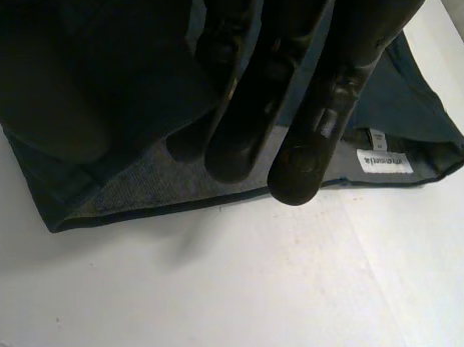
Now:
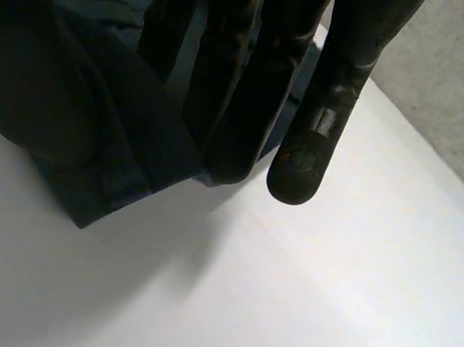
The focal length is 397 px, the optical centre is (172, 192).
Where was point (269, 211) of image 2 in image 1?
[397, 296]
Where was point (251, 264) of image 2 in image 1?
[372, 340]
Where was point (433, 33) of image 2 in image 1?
out of view
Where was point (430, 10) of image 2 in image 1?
out of view
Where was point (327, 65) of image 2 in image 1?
on the gripper
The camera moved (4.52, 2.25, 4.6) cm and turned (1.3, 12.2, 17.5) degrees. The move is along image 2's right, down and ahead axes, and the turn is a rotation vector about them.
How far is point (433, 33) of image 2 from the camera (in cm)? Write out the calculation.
In image 1: out of view, so can't triangulate
Depth ~ 57.1 cm
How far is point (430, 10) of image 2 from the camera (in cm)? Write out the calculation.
In image 1: out of view, so can't triangulate
Depth ~ 56.3 cm
